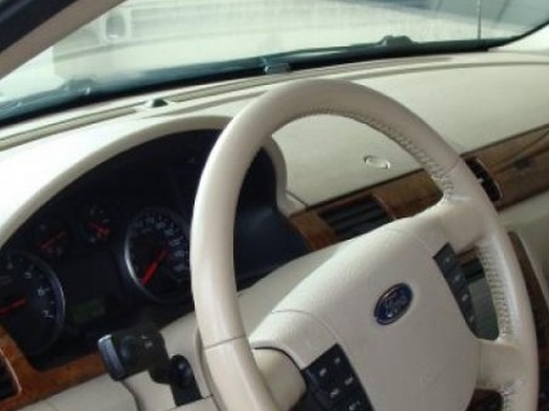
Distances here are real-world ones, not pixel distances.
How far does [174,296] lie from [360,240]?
34 centimetres

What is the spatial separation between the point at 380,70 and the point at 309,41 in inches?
7.6

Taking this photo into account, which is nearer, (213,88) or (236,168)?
(236,168)

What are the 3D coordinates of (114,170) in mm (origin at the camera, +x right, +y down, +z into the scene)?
(-231, -50, 1761)

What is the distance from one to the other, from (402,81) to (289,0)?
39cm

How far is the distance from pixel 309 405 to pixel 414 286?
0.22 meters

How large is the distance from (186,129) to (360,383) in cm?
54

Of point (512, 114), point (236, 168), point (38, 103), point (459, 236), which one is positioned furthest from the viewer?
point (512, 114)

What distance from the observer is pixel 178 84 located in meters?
2.57

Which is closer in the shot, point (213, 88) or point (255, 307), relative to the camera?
point (255, 307)

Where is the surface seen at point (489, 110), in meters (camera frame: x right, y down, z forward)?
(0.49, -0.22, 2.79)

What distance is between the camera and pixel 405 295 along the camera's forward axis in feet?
5.02

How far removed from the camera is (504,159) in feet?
8.57

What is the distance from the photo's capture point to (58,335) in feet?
5.48

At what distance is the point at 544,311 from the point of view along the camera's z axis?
231 centimetres

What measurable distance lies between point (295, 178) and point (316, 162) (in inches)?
4.8

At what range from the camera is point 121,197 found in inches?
71.5

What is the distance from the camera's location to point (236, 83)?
261cm

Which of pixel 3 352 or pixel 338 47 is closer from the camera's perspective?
pixel 3 352

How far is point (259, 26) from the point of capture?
289 cm

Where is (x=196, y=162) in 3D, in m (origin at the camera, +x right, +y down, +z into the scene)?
(-0.12, -0.07, 1.89)

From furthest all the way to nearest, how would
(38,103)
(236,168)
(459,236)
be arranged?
(38,103)
(459,236)
(236,168)

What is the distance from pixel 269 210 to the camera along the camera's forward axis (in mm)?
1883
